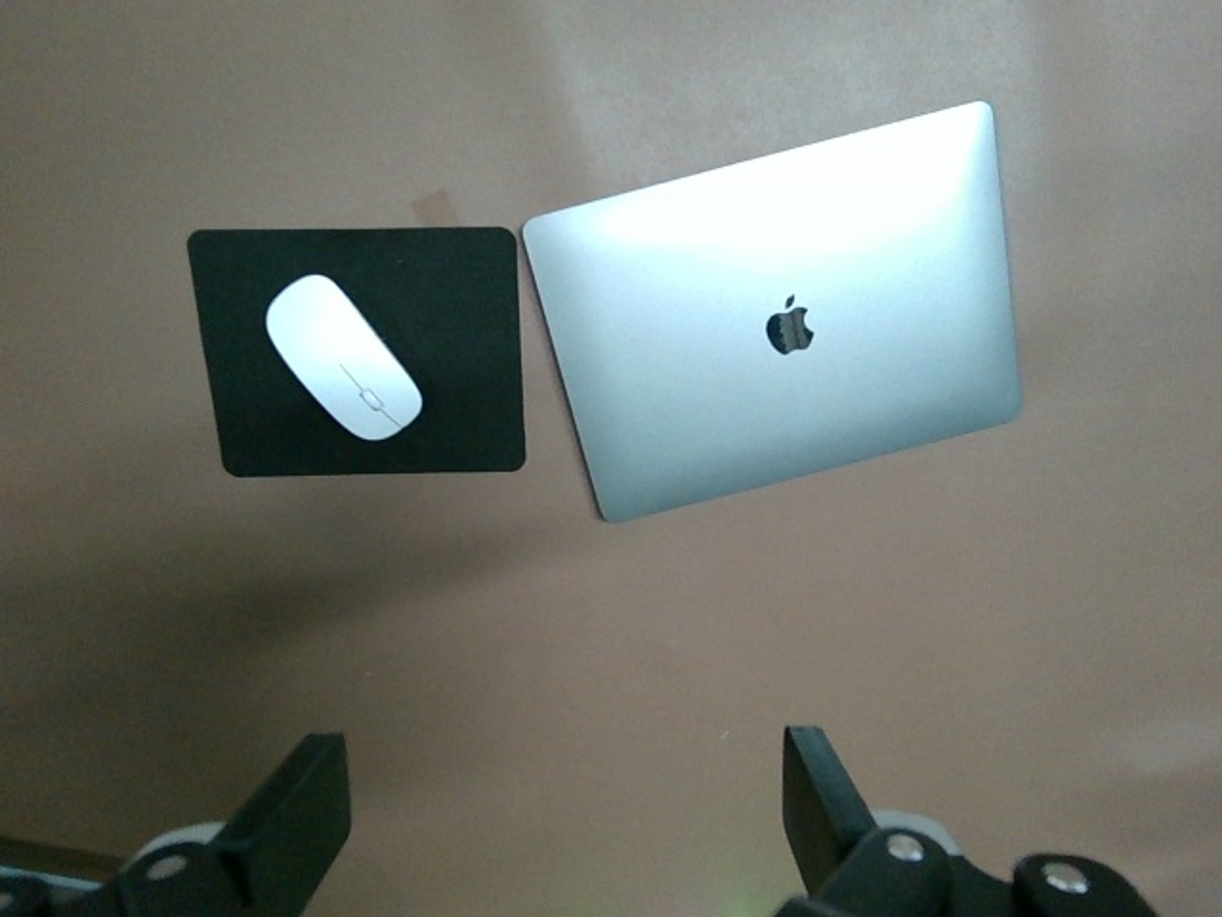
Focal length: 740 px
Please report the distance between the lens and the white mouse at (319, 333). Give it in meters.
I'd say 0.463 meters.
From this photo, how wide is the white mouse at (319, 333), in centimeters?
Maybe 5.7 centimeters.
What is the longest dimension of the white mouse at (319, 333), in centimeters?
It's 11.3 centimeters long.
